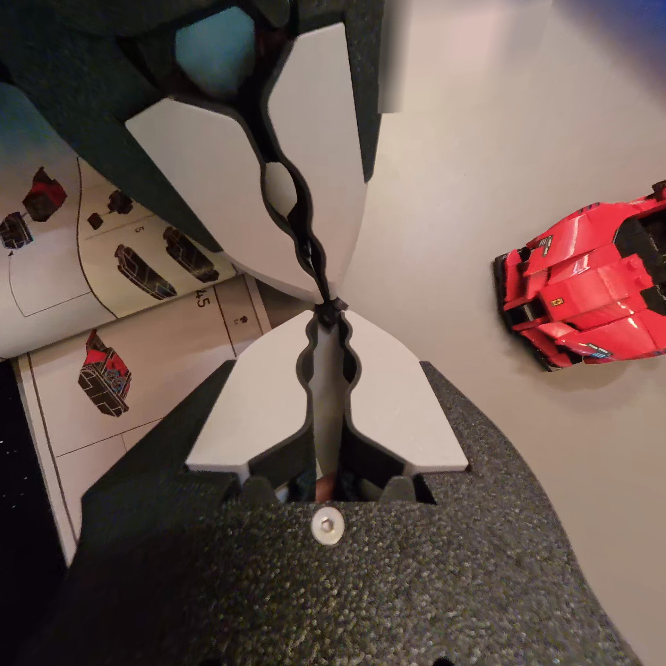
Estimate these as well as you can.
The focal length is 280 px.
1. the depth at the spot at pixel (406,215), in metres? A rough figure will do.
0.15 m from the camera.
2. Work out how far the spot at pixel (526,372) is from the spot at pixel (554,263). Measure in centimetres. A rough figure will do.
It's about 5 cm.
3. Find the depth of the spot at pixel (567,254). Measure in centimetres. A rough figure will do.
About 12 cm from the camera.
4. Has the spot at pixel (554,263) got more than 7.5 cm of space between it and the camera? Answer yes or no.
yes
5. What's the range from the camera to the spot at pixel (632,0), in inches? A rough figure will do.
It's roughly 7 in from the lens.
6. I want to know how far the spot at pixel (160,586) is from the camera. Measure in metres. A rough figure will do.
Maybe 0.04 m.
